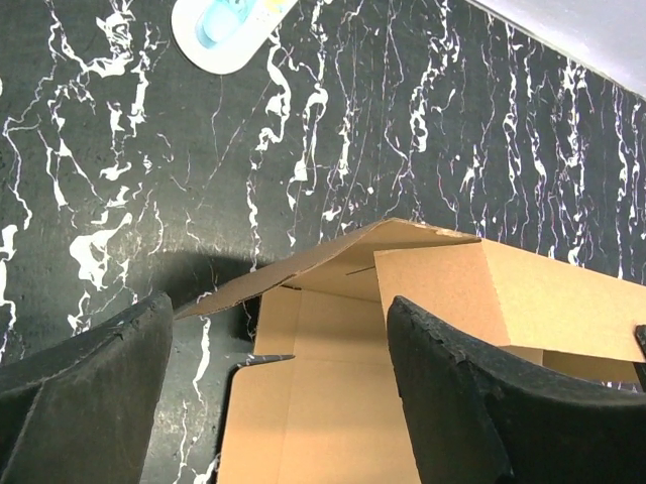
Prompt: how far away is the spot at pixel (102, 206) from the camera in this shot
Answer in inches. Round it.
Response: ~12 inches

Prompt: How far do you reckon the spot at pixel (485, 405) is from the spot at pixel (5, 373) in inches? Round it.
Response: ~3 inches

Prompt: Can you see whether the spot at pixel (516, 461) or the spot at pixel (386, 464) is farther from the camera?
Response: The spot at pixel (386, 464)

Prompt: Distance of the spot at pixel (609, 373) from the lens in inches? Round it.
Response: ~17 inches

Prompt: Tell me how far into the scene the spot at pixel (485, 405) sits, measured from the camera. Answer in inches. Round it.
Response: ~3 inches

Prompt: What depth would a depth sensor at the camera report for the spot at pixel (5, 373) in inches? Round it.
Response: ~3 inches

